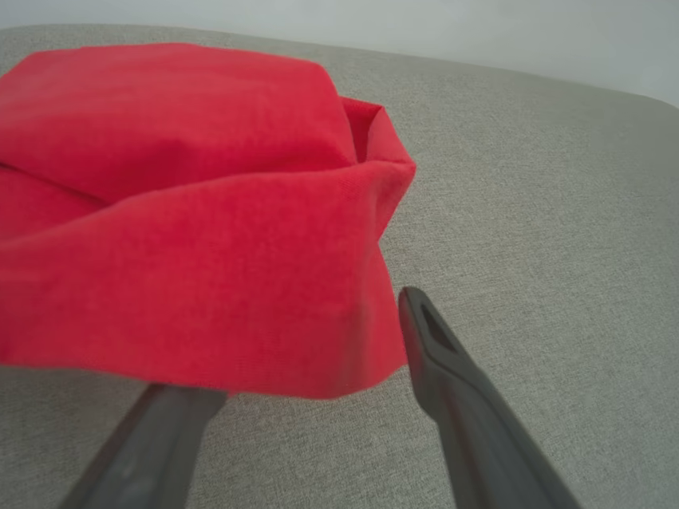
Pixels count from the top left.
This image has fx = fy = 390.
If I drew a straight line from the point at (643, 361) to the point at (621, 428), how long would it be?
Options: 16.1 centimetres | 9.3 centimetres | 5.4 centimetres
5.4 centimetres
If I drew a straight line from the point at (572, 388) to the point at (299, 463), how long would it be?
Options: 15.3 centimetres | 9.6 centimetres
15.3 centimetres
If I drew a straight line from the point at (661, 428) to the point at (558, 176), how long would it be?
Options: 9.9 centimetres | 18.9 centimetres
18.9 centimetres
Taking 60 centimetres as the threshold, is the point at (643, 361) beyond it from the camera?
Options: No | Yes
No
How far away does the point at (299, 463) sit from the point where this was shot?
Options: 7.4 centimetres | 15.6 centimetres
15.6 centimetres
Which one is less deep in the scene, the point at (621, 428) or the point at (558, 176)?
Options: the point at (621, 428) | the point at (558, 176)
the point at (621, 428)
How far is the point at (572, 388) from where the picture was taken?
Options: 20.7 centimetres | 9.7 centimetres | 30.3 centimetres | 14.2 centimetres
20.7 centimetres
